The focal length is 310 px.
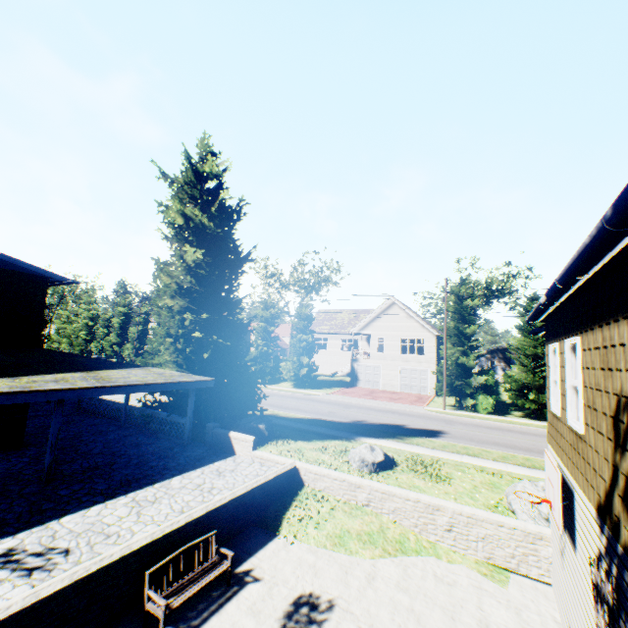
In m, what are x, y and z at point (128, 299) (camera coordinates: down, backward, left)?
(-2.65, -58.47, 34.62)

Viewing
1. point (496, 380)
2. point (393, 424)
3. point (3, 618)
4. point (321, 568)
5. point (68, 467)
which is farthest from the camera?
point (496, 380)

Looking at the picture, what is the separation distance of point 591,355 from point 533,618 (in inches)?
257

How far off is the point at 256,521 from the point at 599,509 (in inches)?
347

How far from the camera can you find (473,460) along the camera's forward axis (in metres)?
14.2

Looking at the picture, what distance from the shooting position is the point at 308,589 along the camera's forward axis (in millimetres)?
7379

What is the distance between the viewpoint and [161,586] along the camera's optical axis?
20.9 feet

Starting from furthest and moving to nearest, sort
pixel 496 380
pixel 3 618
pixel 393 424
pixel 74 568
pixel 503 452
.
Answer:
pixel 496 380, pixel 393 424, pixel 503 452, pixel 74 568, pixel 3 618

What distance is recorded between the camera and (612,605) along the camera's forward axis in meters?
3.83

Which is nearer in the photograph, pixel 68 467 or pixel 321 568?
pixel 321 568

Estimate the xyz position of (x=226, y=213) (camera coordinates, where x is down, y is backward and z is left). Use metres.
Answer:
(-5.39, -16.83, 4.71)

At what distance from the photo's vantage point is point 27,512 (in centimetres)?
803

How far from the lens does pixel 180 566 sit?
745 centimetres

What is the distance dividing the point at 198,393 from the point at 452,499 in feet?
40.7

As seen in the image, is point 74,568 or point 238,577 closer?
point 74,568

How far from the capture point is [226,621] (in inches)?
251

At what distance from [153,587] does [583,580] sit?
7783mm

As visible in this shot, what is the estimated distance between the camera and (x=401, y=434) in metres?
18.2

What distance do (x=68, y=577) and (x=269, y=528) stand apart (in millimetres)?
5481

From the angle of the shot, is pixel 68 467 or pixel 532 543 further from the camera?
pixel 68 467

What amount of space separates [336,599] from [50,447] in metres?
9.43

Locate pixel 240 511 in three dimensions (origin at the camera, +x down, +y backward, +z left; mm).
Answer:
(5825, -9250, 2154)

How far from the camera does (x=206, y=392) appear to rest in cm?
1662
